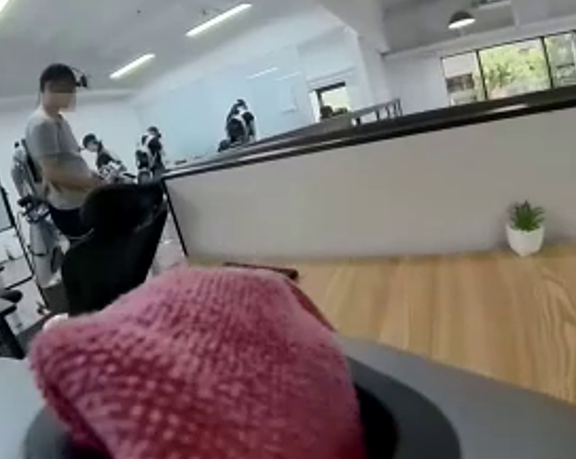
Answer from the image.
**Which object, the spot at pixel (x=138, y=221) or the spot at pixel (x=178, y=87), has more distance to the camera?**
The spot at pixel (x=178, y=87)

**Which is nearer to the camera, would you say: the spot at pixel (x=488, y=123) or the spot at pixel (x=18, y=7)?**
The spot at pixel (x=488, y=123)

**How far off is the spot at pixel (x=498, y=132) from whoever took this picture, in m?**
0.493 metres

